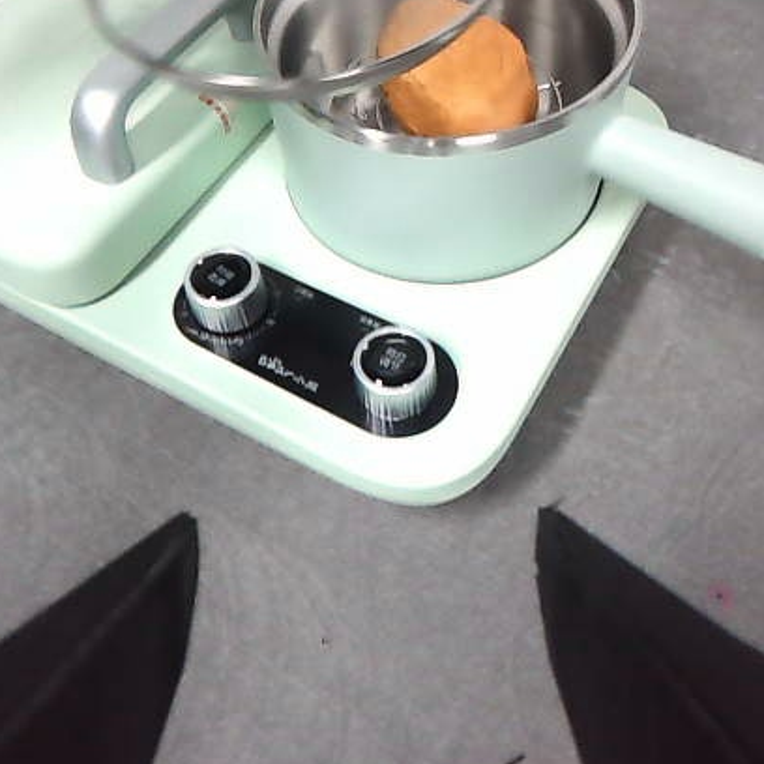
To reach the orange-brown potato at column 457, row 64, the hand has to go right.
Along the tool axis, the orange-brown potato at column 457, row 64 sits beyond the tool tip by 25 centimeters.
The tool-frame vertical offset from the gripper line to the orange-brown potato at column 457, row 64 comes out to 5 centimeters up.
